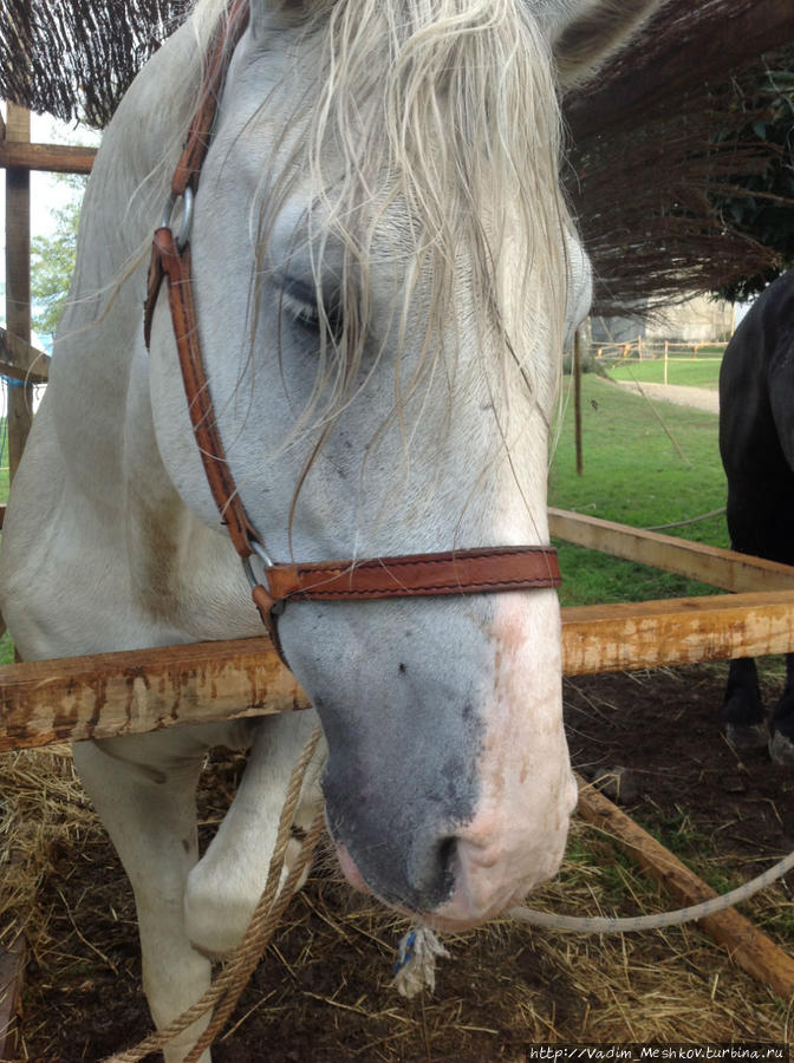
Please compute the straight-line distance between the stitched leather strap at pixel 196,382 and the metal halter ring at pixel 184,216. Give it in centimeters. 12.7
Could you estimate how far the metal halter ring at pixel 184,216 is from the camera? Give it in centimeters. 85.0
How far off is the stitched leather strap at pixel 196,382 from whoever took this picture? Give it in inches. 32.8
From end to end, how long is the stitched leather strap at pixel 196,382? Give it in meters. 0.245
